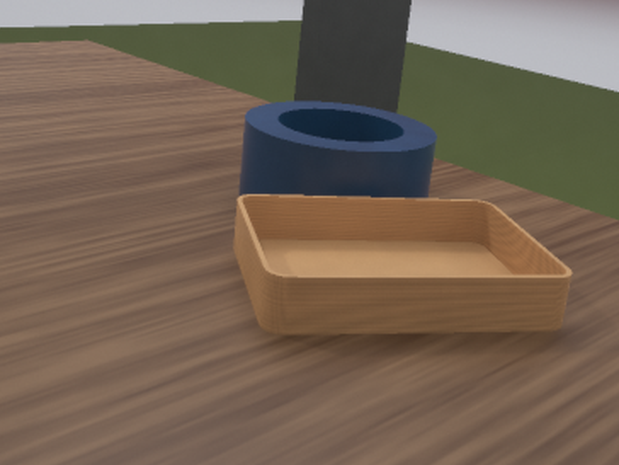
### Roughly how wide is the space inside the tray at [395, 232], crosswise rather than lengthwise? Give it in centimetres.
10

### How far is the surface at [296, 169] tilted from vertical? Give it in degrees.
0

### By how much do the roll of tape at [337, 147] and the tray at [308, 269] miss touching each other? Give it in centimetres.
1

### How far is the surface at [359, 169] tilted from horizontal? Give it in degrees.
90

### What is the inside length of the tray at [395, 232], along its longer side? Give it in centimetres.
14

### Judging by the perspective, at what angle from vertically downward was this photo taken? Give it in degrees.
69

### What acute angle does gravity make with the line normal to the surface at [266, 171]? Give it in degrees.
90

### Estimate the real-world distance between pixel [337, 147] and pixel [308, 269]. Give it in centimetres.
8

